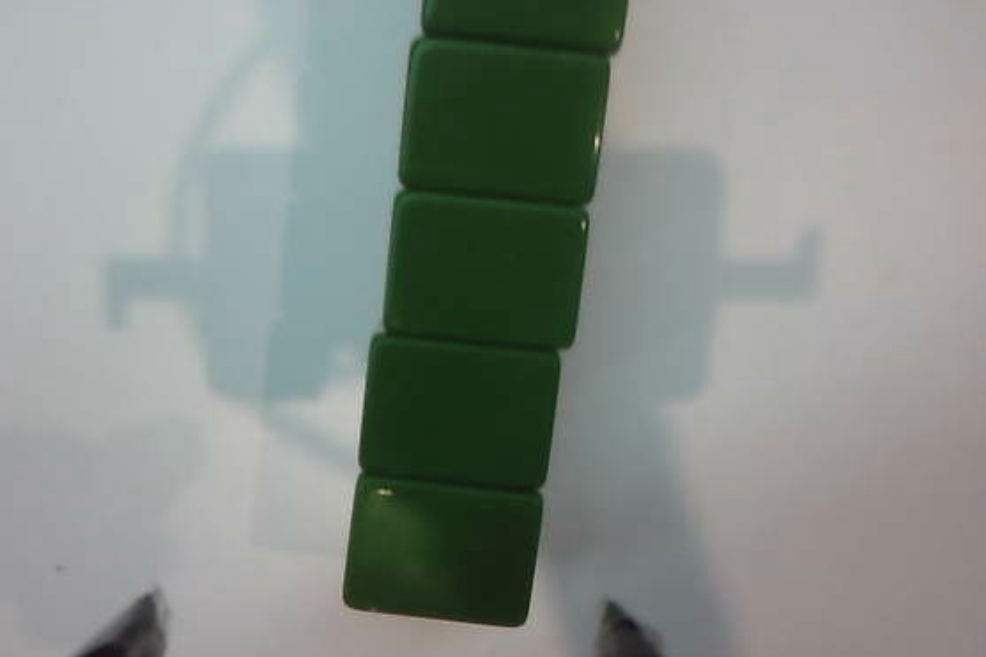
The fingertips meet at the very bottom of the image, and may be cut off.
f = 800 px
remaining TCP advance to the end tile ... 7.1 cm
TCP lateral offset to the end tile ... 0.6 cm to the right
